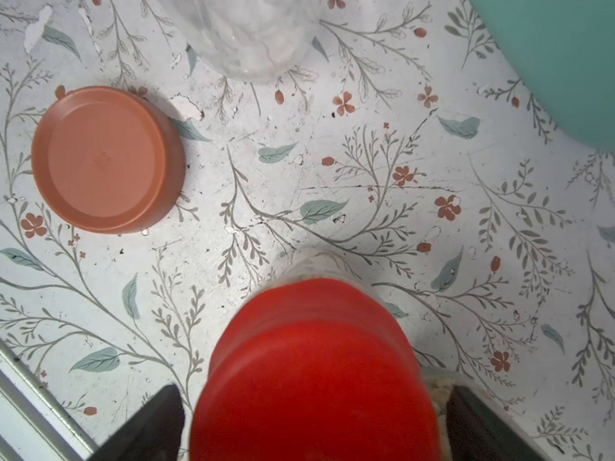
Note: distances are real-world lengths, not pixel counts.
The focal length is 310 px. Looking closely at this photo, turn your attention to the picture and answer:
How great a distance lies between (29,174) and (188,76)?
0.120 meters

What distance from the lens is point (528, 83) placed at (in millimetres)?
192

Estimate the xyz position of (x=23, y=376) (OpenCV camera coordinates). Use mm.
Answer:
(-191, 92, 214)

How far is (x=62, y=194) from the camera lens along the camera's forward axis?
18.9cm

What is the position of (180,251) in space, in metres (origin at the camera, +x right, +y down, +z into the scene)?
(-0.084, 0.013, 0.208)

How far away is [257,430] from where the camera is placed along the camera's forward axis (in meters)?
0.076

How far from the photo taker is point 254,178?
0.205 meters

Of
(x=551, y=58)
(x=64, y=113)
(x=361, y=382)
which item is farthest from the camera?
(x=64, y=113)

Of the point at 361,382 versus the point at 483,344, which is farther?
the point at 483,344

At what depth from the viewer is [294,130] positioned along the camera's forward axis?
8.00 inches

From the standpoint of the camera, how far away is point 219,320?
210 millimetres

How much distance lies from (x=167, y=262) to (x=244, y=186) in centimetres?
6.9

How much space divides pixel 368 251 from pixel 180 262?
12.5 cm

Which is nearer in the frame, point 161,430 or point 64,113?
point 161,430

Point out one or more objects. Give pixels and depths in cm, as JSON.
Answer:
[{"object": "red lid", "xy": [307, 389], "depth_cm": 7.5}]

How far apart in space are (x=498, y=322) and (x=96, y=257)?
10.77 inches

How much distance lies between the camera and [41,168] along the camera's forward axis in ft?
0.613

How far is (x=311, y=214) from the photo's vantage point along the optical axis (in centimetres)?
20.6
